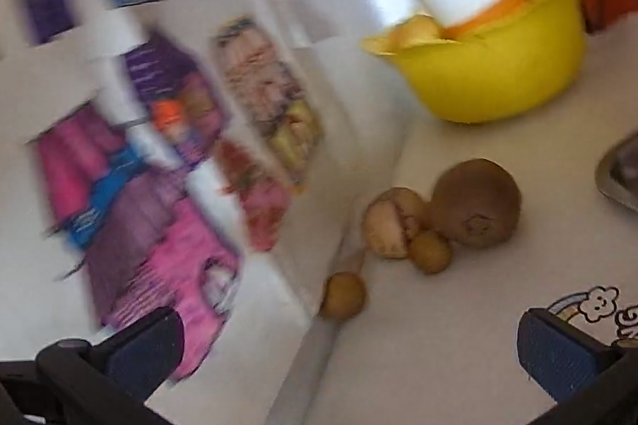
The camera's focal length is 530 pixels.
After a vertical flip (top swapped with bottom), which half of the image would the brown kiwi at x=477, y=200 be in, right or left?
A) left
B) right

B

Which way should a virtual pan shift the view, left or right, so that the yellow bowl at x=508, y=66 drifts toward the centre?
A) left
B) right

B

